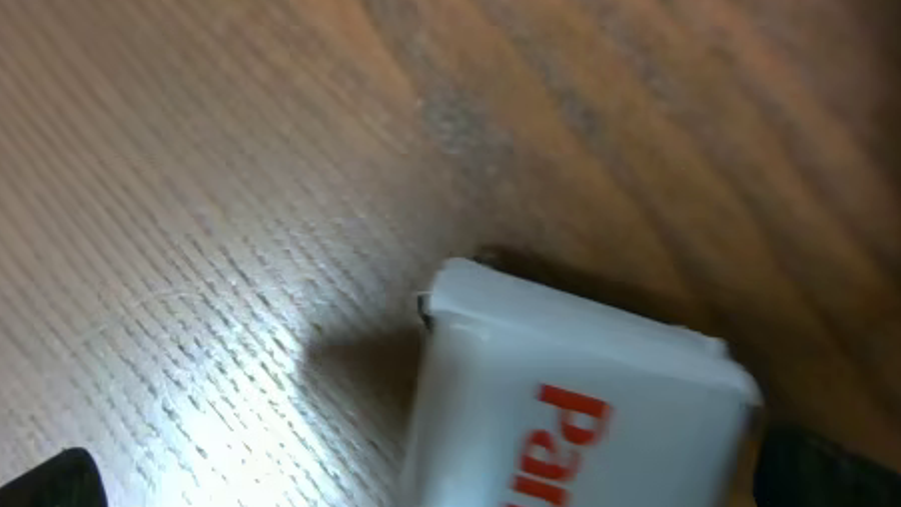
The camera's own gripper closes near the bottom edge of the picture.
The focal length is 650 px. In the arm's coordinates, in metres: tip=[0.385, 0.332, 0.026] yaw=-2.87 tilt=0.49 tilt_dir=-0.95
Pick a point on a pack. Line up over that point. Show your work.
Pack: at (580, 448)
Spot straight below the gripper: (415, 483)
Error right in the image ≈ 0.025 m
Error up in the image ≈ 0.007 m
Image right, in the arm's axes = (cos(yaw), sin(yaw)) = (cos(-2.87), sin(-2.87)) = (-0.963, -0.268)
Image up, in the arm's axes = (-sin(yaw), cos(yaw)) = (0.268, -0.963)
Move = error right × image right + error up × image up = 0.025 × (-0.963, -0.268) + 0.007 × (0.268, -0.963) = (-0.022, -0.013) m
Target = tip + move = (0.385, 0.332) + (-0.022, -0.013) = (0.363, 0.319) m
Length of the move = √((-0.022)² + (-0.013)²) = 0.026 m
Lined up before moving (within 0.02 m)? 0.026 ≥ 0.02, so no
